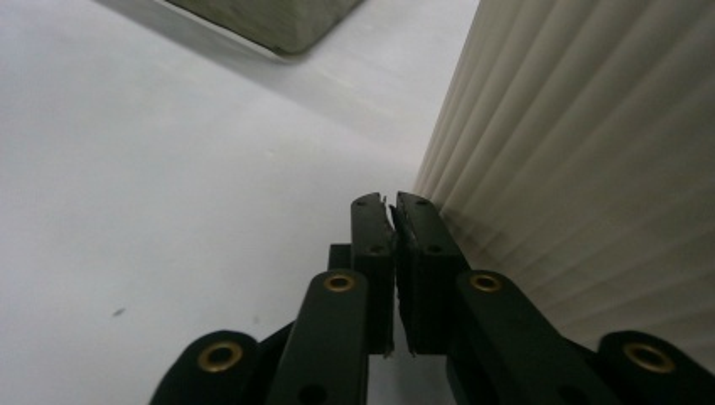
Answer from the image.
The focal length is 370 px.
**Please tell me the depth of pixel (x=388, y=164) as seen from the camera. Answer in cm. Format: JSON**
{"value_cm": 15.2}

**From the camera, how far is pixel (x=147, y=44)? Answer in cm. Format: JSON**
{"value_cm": 17.7}

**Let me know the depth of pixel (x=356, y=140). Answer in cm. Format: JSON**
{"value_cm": 15.7}

